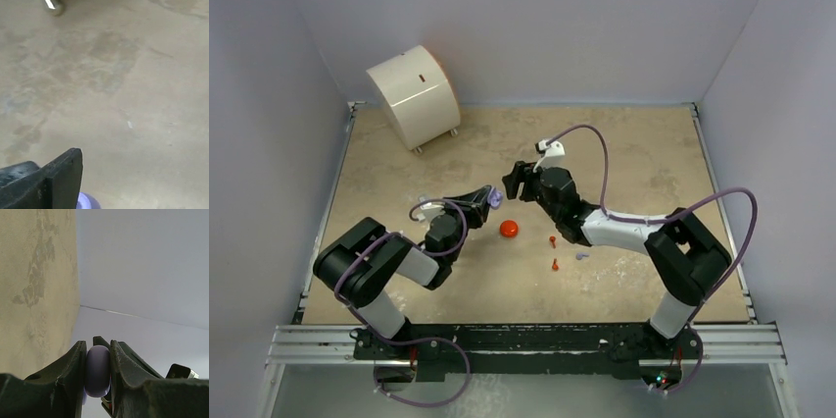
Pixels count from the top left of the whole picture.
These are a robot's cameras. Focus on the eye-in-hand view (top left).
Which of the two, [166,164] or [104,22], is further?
[104,22]

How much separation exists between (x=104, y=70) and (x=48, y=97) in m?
0.084

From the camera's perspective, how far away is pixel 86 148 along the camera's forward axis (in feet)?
1.111

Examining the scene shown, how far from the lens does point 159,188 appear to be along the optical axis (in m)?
0.276

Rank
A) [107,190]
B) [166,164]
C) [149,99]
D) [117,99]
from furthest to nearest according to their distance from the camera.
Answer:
[117,99] > [149,99] > [107,190] > [166,164]

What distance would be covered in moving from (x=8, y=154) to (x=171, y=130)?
21.6 centimetres

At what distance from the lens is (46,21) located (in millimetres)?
476

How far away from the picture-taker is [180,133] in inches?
11.38

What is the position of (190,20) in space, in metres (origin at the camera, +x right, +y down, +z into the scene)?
(0.099, -0.097, 0.341)

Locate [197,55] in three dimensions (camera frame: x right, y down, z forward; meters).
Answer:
(0.100, -0.053, 0.317)

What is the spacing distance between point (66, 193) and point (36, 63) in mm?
345

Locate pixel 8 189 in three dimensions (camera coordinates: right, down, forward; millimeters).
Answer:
(-29, 27, 97)

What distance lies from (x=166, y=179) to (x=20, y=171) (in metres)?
0.149

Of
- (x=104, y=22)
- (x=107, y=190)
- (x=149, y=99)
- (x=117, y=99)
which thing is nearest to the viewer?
(x=107, y=190)

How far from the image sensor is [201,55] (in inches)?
12.38

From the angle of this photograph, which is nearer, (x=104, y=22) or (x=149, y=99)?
(x=149, y=99)

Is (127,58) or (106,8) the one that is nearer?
(127,58)

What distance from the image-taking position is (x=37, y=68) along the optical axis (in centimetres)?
43.9

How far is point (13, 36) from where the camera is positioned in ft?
1.645

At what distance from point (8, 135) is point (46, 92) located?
0.074m

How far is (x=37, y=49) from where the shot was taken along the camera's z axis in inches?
18.04

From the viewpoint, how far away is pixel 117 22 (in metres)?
0.398

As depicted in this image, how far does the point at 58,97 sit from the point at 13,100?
79 mm
